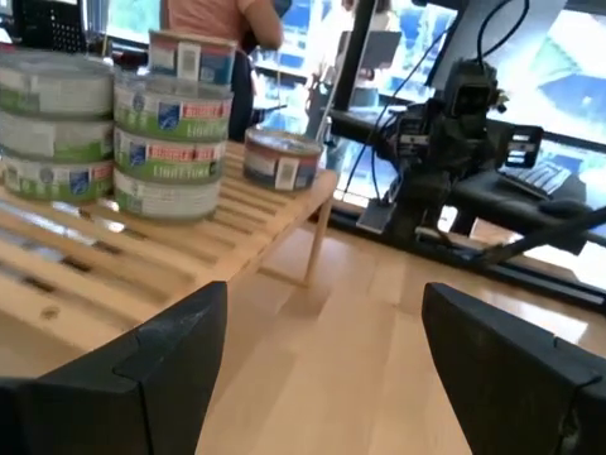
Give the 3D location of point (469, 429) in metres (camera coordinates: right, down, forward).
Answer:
(0.035, 0.042, 0.087)

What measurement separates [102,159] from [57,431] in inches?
11.80

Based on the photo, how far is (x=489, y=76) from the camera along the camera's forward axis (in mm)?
557

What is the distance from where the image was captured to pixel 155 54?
36.8 cm

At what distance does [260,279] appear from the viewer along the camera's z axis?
0.560 m

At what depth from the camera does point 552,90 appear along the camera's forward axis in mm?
2890

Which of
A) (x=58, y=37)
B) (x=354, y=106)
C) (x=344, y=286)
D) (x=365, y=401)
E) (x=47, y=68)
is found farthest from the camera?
(x=58, y=37)

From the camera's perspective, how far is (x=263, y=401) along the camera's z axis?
378 mm

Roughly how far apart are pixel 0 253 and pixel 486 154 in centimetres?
52.8

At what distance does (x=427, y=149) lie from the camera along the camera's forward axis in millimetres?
580

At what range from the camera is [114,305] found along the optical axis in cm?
21.0

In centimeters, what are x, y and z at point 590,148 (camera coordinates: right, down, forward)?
(191.7, -52.8, 284.0)

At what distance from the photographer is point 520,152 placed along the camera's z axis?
1.828ft

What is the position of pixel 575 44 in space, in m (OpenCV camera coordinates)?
(1.773, -1.193, 2.773)

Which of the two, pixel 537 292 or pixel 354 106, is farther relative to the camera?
pixel 354 106

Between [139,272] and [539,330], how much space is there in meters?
0.218

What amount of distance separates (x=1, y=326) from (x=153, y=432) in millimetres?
183

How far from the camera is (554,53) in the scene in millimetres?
2814

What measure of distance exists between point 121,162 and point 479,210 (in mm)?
1001

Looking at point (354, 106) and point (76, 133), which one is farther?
point (354, 106)

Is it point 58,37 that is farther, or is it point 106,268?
point 58,37

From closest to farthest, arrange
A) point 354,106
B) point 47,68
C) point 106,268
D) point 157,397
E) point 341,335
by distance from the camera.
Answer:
point 157,397, point 106,268, point 47,68, point 341,335, point 354,106

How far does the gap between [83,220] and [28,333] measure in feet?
0.366
